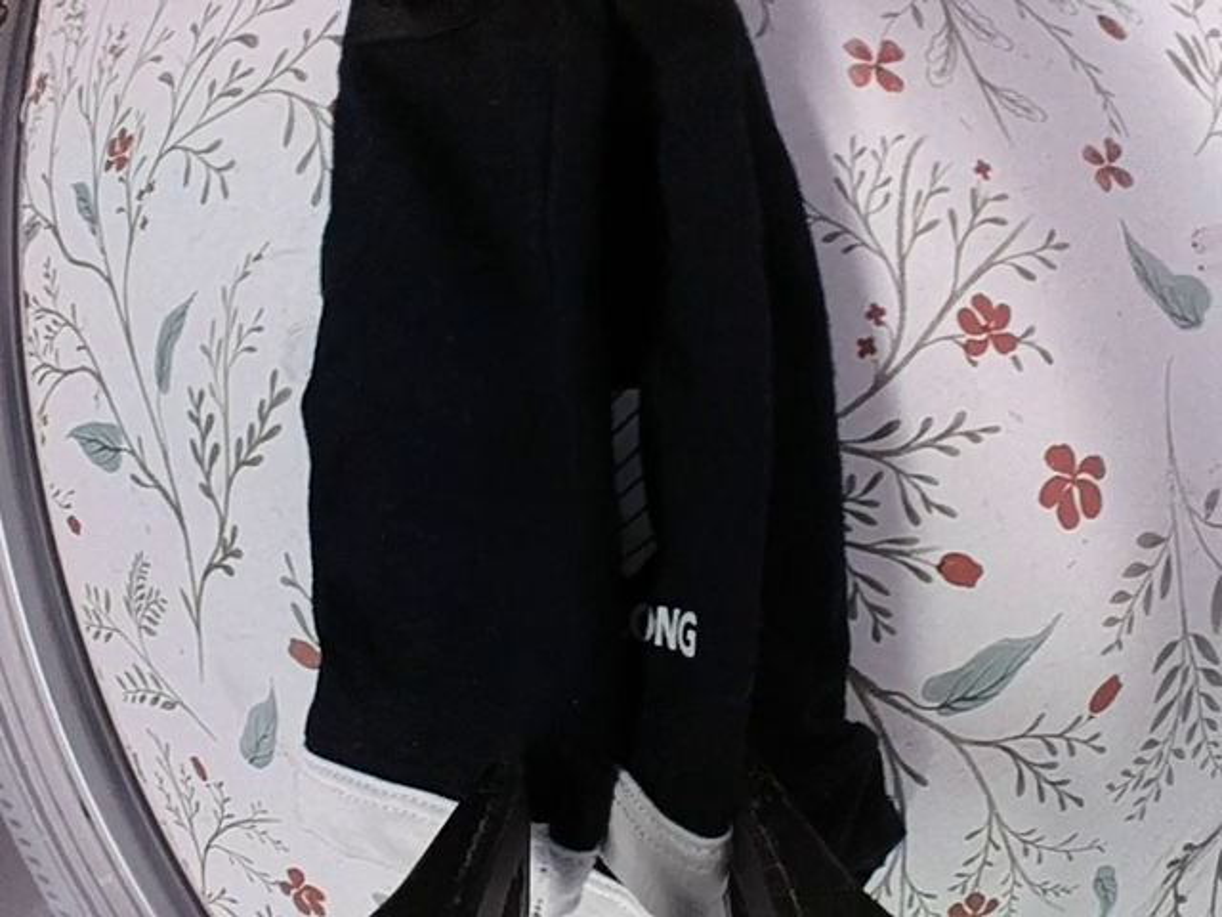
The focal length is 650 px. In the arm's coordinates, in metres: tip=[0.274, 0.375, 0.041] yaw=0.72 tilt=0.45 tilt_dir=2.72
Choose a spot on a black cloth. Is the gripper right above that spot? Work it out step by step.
Black cloth: pixel (566, 224)
Spot straight below the gripper: (623, 785)
Error right in the picture ≈ -0.009 m
Error up in the picture ≈ 0.089 m
Picture right, in the arm's axes = (cos(yaw), sin(yaw)) = (cos(0.72), sin(0.72)) = (0.752, 0.659)
Picture up, in the arm's axes = (-sin(yaw), cos(yaw)) = (-0.659, 0.752)
Move = error right × picture right + error up × picture up = -0.009 × (0.752, 0.659) + 0.089 × (-0.659, 0.752) = (-0.065, 0.061) m
Goal = tip + move = (0.274, 0.375) + (-0.065, 0.061) = (0.209, 0.436) m
Length of the move = √((-0.065)² + 0.061²) = 0.089 m
Lined up (within 0.02 m)? 0.089 ≥ 0.02, so no
